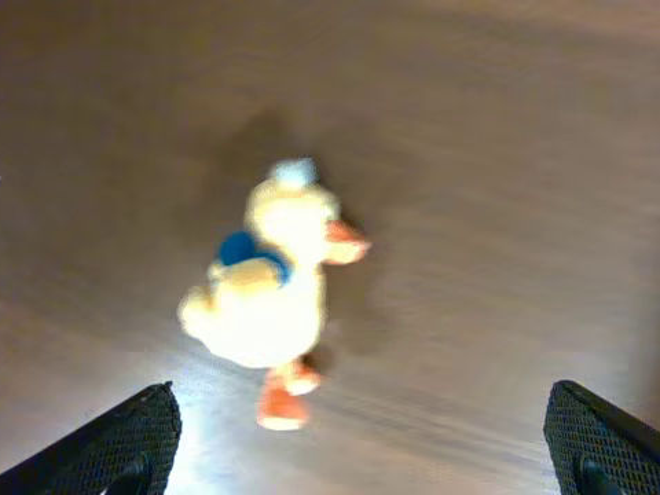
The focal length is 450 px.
[request] Should the hand be moved left or right to match up with the plush duck?
[reply] left
[request] In the direction the gripper is pointing, how far off is the plush duck?
[reply] 11.7 cm
